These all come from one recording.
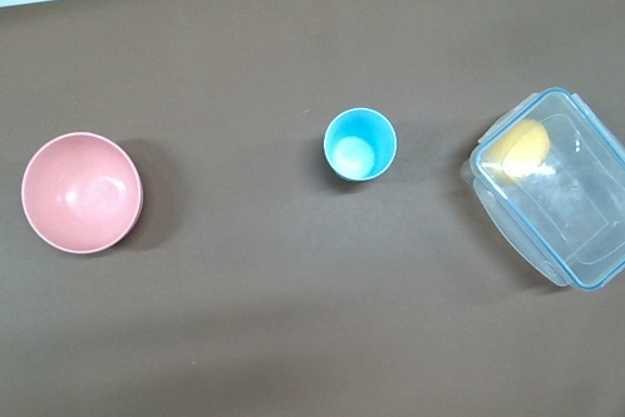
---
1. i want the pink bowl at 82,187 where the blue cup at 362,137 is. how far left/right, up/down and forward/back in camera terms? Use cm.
Right: 33.4 cm, up: 6.1 cm and forward: 0.8 cm
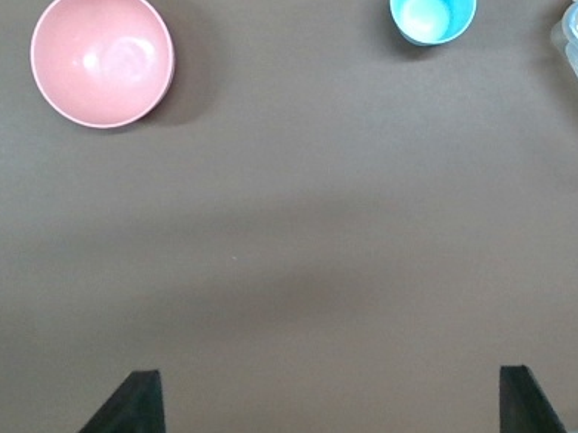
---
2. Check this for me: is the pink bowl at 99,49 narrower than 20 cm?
Yep
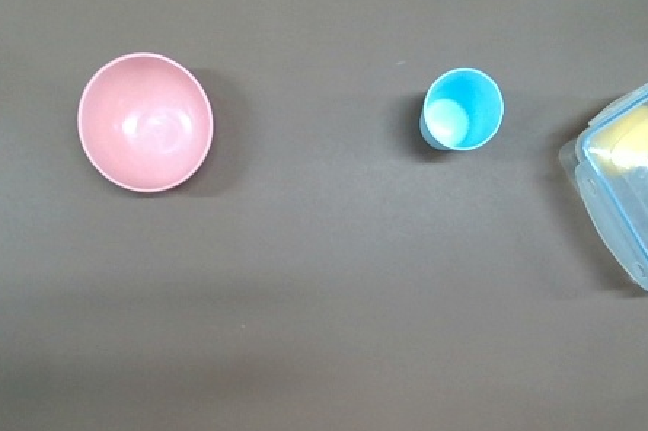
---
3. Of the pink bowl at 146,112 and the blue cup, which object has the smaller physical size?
The blue cup
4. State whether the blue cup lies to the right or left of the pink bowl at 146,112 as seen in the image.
Right
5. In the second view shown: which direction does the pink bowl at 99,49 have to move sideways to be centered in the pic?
Right
